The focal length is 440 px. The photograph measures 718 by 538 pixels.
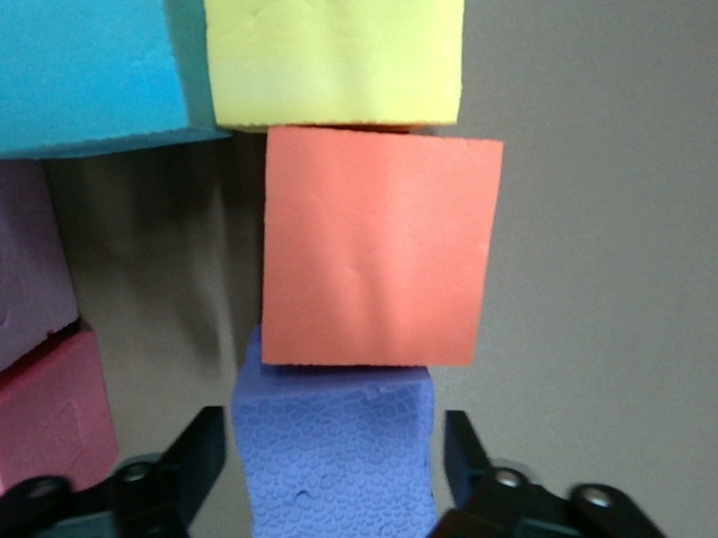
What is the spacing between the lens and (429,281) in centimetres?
11.2

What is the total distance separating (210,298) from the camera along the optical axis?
17.1cm

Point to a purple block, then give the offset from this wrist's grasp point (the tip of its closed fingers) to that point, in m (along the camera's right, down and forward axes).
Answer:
(334, 454), offset (0.002, -0.010, -0.039)

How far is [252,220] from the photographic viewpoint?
0.538 ft

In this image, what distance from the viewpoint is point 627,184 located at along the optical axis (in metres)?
0.17

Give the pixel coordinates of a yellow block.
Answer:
(337,62)

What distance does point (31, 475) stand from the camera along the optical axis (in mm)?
131

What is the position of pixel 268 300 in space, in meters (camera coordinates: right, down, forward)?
(-0.023, 0.007, 0.109)

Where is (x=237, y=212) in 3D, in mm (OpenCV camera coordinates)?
(-47, -23, 163)

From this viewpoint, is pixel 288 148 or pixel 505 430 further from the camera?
pixel 505 430

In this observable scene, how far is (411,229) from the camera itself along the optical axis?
4.24 inches

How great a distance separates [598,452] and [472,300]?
0.15 metres

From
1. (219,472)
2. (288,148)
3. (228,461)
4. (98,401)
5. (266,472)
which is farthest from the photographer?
(228,461)

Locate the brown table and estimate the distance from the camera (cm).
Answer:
[596, 224], 17.8 cm

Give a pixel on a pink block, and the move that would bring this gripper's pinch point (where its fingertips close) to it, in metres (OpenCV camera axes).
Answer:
(51,409), offset (-0.092, -0.018, -0.023)

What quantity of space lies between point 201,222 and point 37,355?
71 mm

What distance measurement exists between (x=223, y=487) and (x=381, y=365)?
0.391 feet

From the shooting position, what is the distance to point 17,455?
4.95 inches

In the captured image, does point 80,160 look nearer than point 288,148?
No

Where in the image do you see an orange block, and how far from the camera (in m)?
(383,248), 0.108 m

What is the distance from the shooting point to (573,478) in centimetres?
21.3

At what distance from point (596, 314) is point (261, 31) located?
172 millimetres
